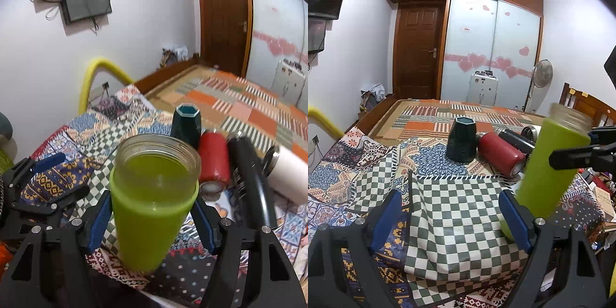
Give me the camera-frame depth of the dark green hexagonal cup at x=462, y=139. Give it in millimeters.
308mm

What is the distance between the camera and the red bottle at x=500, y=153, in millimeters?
291mm

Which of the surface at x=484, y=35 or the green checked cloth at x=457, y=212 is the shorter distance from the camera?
the green checked cloth at x=457, y=212

